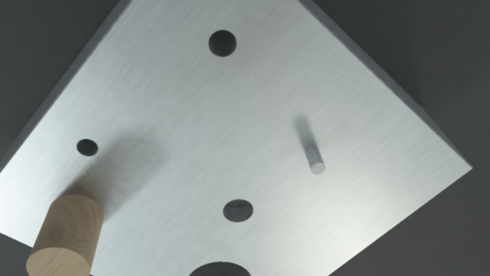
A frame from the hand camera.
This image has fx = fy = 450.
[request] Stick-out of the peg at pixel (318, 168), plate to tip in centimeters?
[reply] 1
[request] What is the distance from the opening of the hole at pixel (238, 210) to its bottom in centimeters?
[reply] 1
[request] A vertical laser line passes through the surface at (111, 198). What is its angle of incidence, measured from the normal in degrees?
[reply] 0
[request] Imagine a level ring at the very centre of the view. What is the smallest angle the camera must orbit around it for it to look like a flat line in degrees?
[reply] 57
